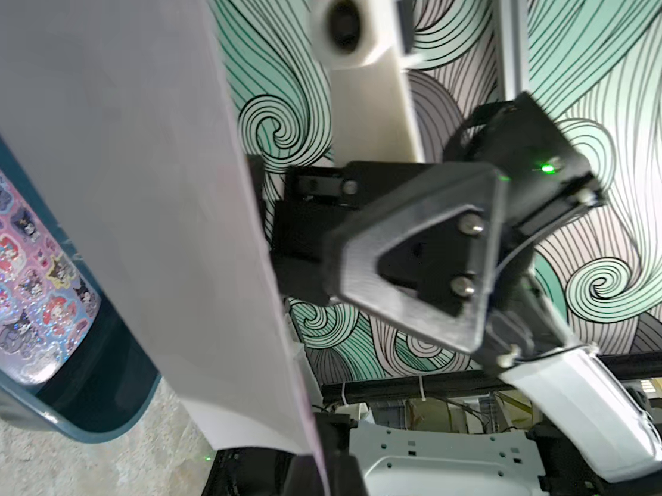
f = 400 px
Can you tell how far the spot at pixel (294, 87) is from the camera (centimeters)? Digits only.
55.4

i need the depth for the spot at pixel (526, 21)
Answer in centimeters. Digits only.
46.4

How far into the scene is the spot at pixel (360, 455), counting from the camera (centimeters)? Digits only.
42.4

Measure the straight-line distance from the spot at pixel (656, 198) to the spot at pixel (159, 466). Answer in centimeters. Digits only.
70.7

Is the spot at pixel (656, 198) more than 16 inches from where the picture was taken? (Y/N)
Y

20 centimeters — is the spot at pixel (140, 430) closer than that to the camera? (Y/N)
N

